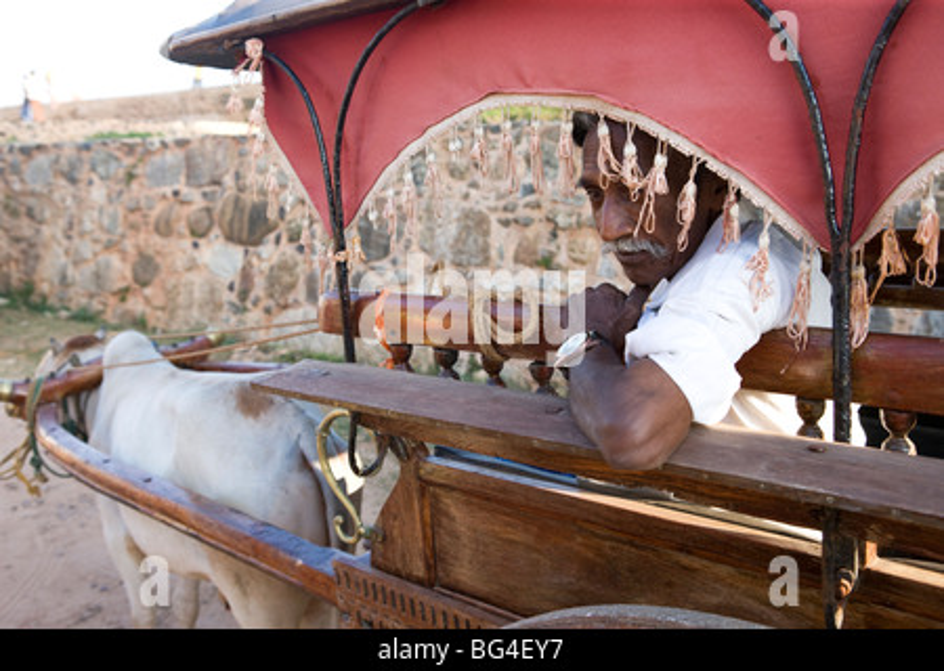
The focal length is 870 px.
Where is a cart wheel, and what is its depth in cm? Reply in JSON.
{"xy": [630, 619], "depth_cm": 147.1}
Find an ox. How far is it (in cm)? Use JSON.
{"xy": [215, 468], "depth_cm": 286.7}
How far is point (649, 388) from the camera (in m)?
1.503
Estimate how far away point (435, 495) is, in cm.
200.4
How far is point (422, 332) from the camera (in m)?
2.046
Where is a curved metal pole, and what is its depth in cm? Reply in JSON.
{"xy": [313, 126], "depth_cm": 208.8}
